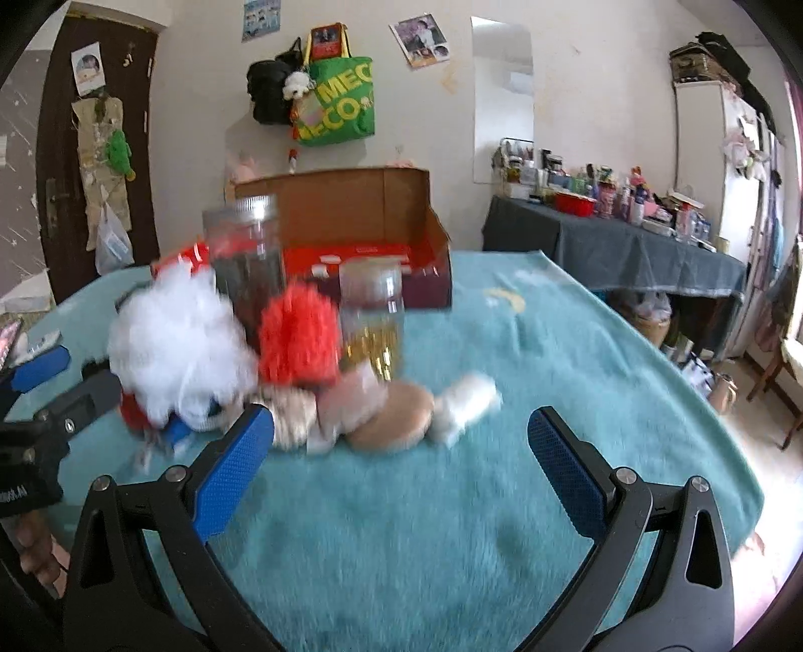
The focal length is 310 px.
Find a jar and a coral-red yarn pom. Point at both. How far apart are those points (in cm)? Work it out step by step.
Jar: pixel (372, 306), depth: about 19.0 cm
Coral-red yarn pom: pixel (299, 331), depth: about 15.6 cm
Difference in the image plane: about 3.8 cm
Depth difference = 19.0 - 15.6 = 3.4 cm
Straight-line distance = sqrt(difference in the image plane^2 + depth difference^2) = sqrt(3.8^2 + 3.4^2) = 5.1 cm
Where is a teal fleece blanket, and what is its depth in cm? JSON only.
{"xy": [427, 546], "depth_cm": 10.8}
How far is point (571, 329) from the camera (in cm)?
27.5
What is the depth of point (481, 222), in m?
1.374
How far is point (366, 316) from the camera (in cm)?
19.4
